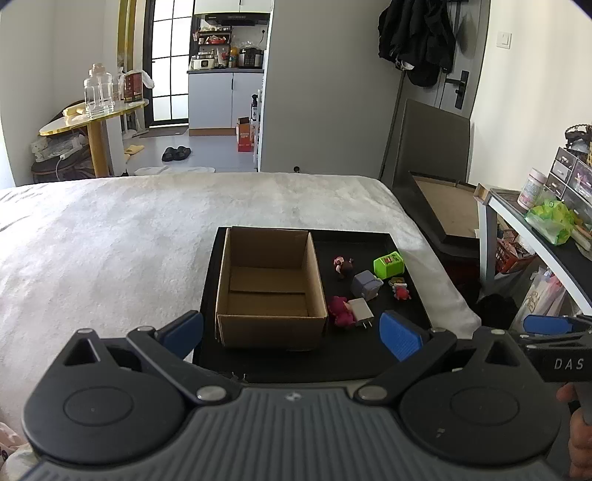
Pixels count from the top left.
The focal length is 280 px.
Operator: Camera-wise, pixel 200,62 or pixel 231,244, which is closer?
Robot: pixel 231,244
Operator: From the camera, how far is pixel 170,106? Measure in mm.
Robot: roughly 2697 millimeters
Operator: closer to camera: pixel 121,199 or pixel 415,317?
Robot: pixel 415,317
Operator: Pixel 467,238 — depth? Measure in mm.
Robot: roughly 664 millimeters
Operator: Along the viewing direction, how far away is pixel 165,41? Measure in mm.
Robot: roughly 2203 millimeters
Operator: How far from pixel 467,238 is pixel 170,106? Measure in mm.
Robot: roughly 3236 millimeters
